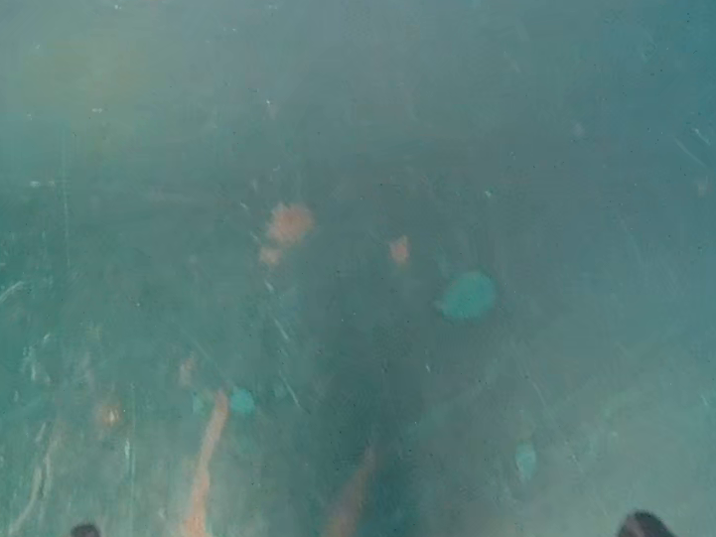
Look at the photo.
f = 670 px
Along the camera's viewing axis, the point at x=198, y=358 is 9 inches out.
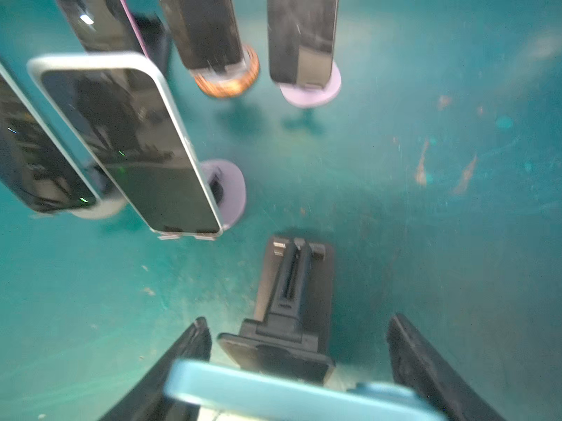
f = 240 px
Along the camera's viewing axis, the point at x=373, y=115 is 11 inches out.
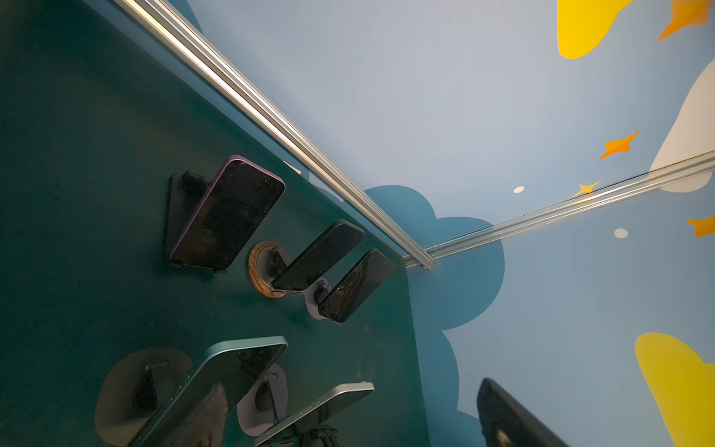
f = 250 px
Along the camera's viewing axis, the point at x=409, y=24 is 14 inches out.
